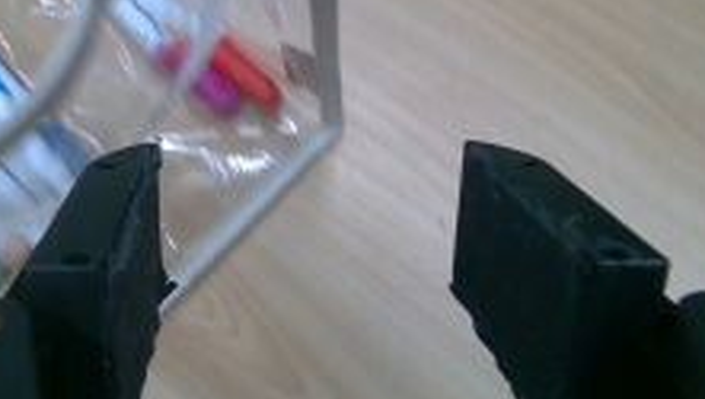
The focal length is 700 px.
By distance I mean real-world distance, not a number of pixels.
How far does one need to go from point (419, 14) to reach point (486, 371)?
0.626ft

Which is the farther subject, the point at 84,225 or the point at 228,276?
the point at 228,276

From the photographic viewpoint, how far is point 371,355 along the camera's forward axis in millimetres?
311

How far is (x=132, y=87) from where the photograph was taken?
349mm

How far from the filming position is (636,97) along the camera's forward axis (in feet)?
1.239

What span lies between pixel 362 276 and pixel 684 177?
16.6cm

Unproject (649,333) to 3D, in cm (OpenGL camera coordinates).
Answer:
(2.9, -1.3, -7.6)

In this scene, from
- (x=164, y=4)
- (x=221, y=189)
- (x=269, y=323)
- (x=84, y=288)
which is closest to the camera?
(x=84, y=288)

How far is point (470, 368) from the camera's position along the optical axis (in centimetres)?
31.4

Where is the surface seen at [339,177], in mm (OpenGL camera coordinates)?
(-7, 11, -342)

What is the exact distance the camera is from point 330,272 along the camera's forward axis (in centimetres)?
32.3

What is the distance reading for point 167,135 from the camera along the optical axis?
1.117 ft

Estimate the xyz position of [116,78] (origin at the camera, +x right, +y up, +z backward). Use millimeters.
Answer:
(-125, 64, -351)

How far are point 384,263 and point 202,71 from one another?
0.130m

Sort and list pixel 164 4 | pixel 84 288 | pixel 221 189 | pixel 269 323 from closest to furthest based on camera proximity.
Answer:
pixel 84 288
pixel 269 323
pixel 221 189
pixel 164 4

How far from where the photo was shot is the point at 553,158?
35.9 cm

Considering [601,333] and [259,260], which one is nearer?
[601,333]

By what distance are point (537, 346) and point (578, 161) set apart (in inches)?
11.53

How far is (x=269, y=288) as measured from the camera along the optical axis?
0.317 metres

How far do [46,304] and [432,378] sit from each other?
0.259m

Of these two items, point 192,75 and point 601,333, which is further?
point 192,75

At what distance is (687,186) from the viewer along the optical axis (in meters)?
0.360

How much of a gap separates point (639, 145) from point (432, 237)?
11.8 centimetres
